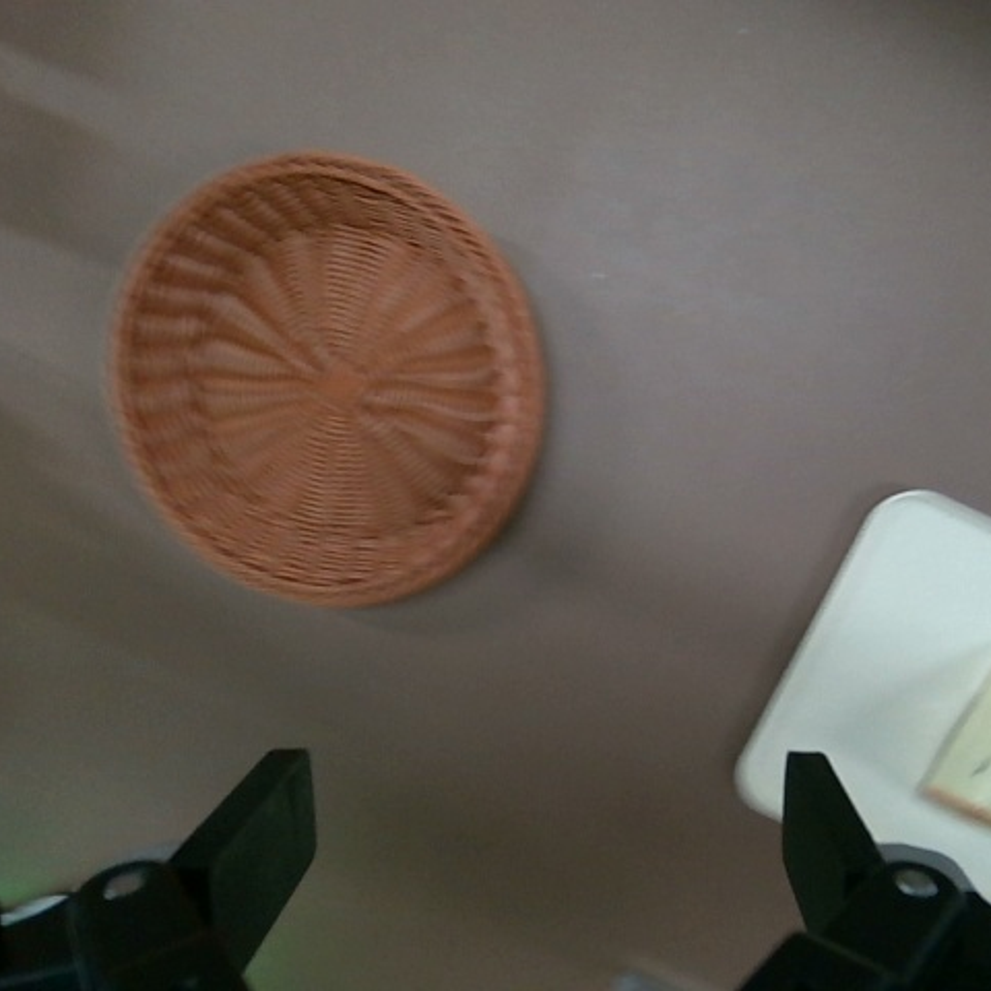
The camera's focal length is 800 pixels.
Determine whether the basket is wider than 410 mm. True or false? False.
